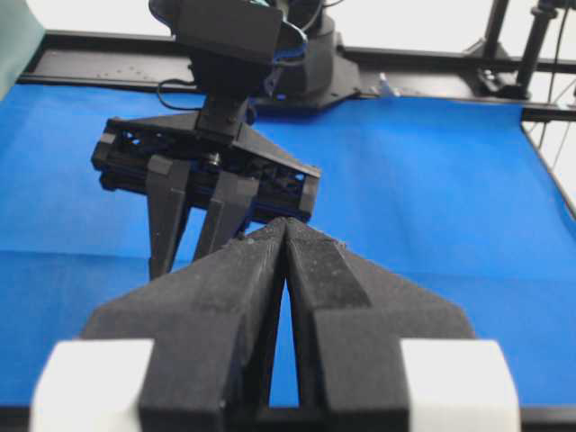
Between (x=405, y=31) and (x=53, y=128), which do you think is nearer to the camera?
(x=53, y=128)

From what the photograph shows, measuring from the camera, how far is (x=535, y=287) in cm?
47.2

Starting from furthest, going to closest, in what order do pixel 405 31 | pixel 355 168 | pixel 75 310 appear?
pixel 405 31 → pixel 355 168 → pixel 75 310

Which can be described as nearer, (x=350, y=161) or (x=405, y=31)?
(x=350, y=161)

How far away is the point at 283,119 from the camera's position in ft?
2.284

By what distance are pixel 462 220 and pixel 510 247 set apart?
0.169ft

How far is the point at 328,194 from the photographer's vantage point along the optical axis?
1.869ft

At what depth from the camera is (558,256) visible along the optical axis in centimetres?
50.7

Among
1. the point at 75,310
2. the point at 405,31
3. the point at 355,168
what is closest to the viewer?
the point at 75,310

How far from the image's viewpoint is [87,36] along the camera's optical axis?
2.718ft

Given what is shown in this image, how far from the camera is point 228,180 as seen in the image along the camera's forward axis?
300 millimetres

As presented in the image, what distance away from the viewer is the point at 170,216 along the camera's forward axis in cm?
29.7

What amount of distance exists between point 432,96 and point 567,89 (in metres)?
0.215

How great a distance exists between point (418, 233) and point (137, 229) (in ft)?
0.833

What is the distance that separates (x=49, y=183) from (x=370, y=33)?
0.704 m

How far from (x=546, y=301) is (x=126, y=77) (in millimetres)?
572

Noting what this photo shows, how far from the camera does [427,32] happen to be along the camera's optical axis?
108.4cm

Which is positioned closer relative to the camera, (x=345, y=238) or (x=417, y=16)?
(x=345, y=238)

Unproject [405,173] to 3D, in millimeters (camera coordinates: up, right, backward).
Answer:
(42, 136, -609)

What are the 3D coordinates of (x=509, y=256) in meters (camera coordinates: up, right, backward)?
(-0.039, 0.205, -0.505)

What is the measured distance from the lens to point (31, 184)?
55.9 centimetres

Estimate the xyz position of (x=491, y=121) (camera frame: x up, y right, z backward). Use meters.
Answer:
(0.111, 0.260, -0.695)

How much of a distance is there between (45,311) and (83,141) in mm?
261
